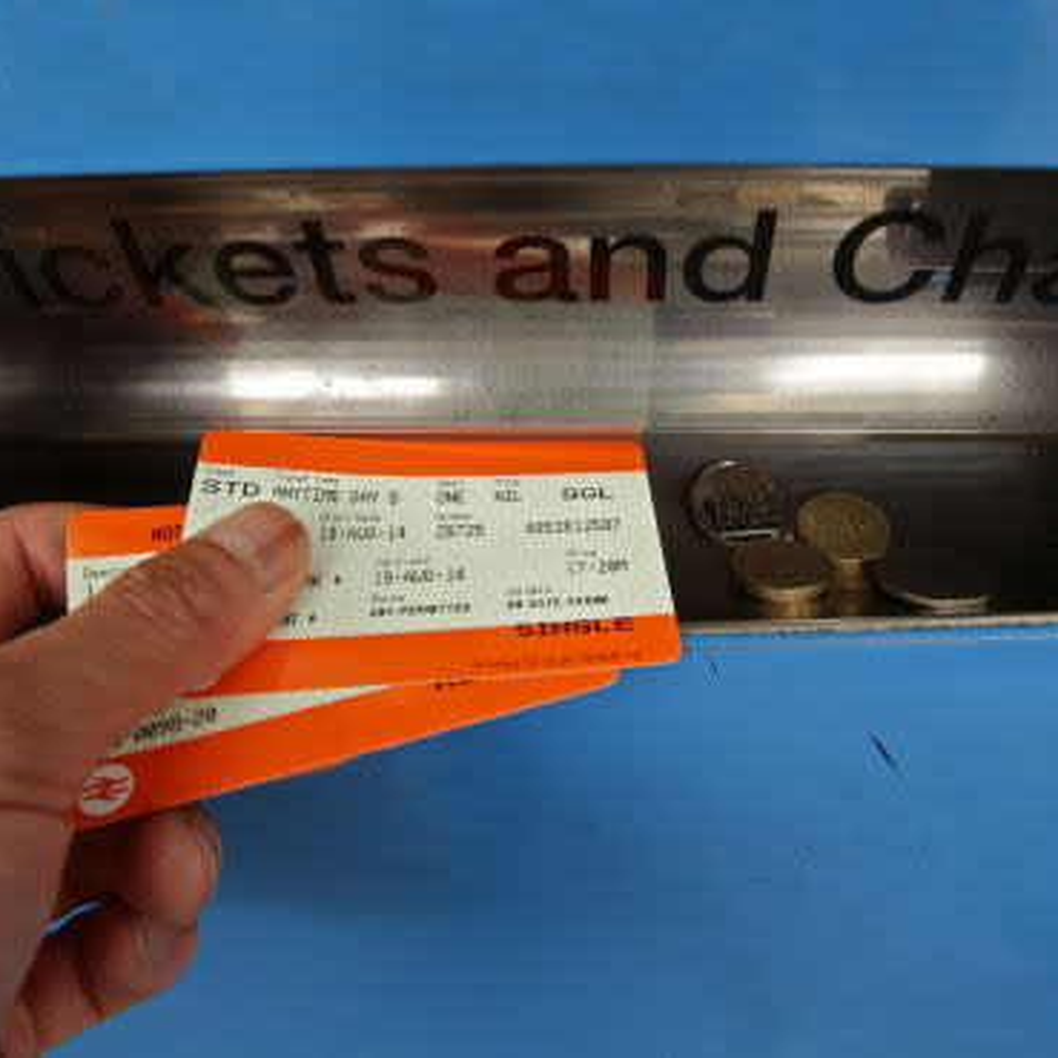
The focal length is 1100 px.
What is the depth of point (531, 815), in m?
0.196
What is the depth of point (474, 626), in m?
0.170
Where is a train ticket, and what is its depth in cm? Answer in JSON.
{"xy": [256, 715], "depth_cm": 16.6}
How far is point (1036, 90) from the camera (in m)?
0.147
